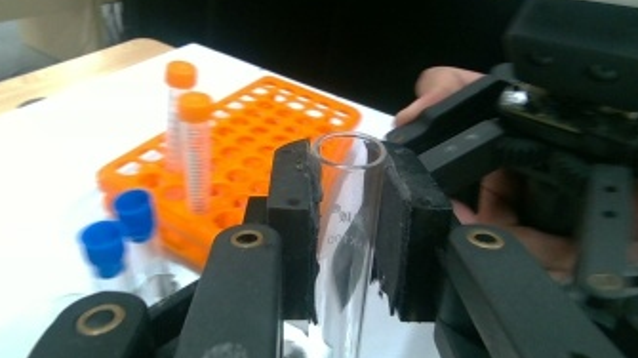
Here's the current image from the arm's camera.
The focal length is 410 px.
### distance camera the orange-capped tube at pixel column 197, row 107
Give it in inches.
It's roughly 9.2 inches from the lens.

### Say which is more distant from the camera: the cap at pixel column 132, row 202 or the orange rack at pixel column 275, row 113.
The orange rack is further.

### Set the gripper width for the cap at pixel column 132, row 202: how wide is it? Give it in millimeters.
Somewhere near 13 millimeters.

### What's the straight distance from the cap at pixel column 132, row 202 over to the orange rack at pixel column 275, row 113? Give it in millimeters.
Just about 248 millimeters.

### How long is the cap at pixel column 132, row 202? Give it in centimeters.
That's around 2.2 centimeters.

